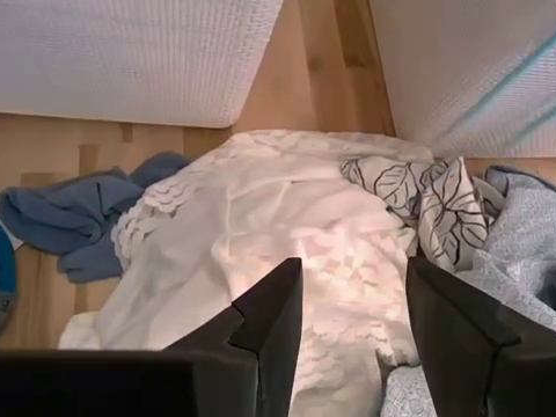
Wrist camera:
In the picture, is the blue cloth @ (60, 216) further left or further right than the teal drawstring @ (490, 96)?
Left.

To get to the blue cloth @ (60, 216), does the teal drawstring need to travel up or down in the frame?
Down.

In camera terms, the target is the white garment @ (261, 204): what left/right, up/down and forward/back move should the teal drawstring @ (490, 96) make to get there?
Left by 0.17 m, down by 0.08 m, forward by 0.03 m.

